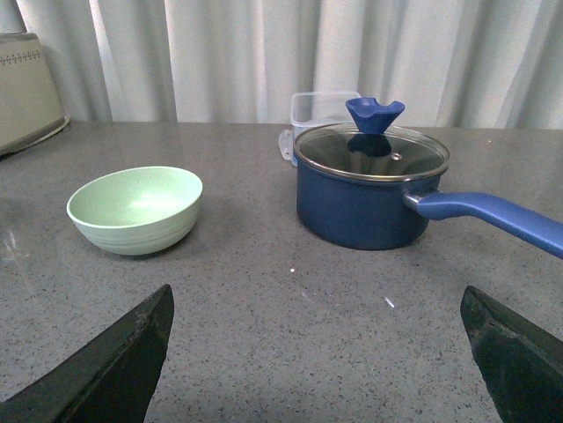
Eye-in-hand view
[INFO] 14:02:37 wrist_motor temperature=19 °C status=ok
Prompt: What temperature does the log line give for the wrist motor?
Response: 19 °C

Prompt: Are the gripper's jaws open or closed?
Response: Open

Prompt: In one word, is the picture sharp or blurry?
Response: Sharp

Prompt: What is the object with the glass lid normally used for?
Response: It is used for cooking food on a stove.

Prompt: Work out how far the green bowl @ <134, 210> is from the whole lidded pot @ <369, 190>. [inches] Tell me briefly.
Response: Roughly 11.0 inches in a straight line.

